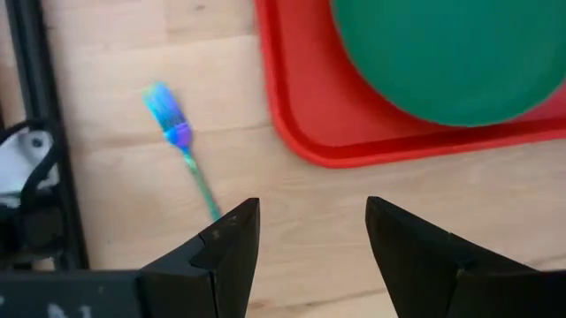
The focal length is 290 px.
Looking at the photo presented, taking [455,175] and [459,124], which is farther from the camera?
[455,175]

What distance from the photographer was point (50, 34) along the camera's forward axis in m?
0.27

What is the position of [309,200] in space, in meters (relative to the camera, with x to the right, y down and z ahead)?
(0.024, 0.040, 0.295)

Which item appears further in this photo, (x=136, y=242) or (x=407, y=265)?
(x=136, y=242)

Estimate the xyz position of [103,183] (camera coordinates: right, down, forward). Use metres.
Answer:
(-0.179, 0.021, 0.279)

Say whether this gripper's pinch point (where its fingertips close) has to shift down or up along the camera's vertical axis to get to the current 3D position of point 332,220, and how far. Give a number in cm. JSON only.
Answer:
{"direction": "down", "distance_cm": 4.2}

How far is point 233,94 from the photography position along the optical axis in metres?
0.28

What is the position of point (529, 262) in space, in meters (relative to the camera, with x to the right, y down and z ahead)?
(0.271, 0.112, 0.314)

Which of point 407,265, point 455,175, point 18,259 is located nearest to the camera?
point 407,265

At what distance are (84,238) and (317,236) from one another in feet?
0.76

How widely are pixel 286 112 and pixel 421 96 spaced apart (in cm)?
13.7

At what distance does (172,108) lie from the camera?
27.9 cm

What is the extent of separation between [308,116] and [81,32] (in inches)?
9.15

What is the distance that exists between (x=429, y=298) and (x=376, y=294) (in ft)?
0.88

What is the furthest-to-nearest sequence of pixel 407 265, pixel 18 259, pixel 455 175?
1. pixel 455 175
2. pixel 18 259
3. pixel 407 265

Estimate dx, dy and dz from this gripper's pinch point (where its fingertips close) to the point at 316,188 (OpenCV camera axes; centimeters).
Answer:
(2.1, 0.8, 18.5)

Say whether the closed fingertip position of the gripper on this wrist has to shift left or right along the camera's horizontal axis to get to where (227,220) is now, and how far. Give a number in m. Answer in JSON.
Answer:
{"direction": "left", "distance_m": 0.027}

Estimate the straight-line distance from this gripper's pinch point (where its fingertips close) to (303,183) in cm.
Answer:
18.4

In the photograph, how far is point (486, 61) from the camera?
29.4 cm

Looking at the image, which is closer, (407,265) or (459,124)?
(407,265)

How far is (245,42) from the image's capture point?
0.930ft

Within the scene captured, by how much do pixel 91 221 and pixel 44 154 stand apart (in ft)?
0.25

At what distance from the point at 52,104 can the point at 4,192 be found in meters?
0.08

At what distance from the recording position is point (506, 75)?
0.29 m

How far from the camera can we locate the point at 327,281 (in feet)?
0.98

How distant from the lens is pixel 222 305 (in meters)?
0.07

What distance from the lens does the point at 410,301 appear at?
78mm
